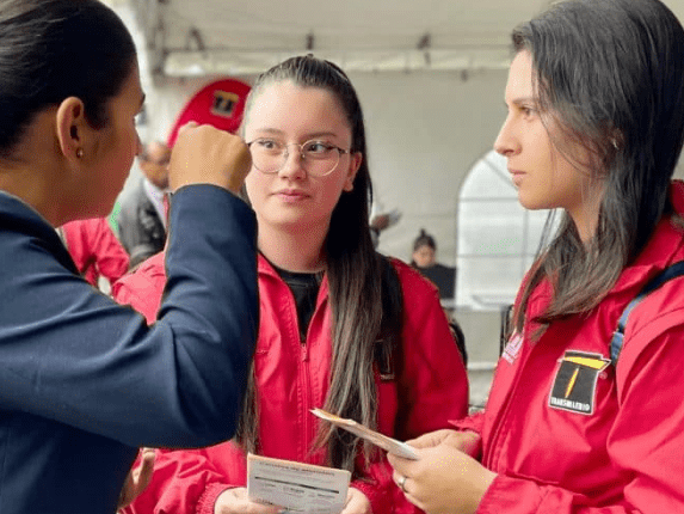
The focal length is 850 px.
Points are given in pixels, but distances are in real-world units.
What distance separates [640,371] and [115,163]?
72 centimetres

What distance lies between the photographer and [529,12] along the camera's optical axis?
657 cm

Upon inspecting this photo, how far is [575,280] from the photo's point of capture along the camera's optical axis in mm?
1304

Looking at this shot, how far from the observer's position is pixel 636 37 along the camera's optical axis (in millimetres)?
1192

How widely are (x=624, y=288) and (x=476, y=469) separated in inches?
13.2

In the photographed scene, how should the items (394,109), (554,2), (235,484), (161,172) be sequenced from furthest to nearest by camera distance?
(394,109) > (161,172) > (235,484) > (554,2)

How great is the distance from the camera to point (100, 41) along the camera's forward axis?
103cm

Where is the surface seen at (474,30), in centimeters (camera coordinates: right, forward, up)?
(105, 683, 179)

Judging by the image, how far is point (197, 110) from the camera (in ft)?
21.9

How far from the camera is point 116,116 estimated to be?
1.06m

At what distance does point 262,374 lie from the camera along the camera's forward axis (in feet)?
5.38

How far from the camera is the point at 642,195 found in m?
1.25

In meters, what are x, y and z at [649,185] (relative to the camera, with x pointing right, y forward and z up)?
(0.45, 1.25, 0.10)

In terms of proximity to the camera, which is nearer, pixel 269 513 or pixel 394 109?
pixel 269 513

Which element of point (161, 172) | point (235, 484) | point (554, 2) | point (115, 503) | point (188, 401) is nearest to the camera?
point (188, 401)

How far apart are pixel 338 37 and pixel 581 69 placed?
5779 mm

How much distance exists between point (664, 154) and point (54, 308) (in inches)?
34.1

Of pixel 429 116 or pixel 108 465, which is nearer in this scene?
pixel 108 465

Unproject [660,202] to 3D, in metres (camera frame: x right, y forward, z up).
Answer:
(0.47, 1.27, 0.08)

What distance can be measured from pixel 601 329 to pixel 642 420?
0.59 ft

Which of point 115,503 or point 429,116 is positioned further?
point 429,116

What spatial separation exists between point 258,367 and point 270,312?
0.11 metres

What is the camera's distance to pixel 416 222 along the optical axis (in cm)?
764
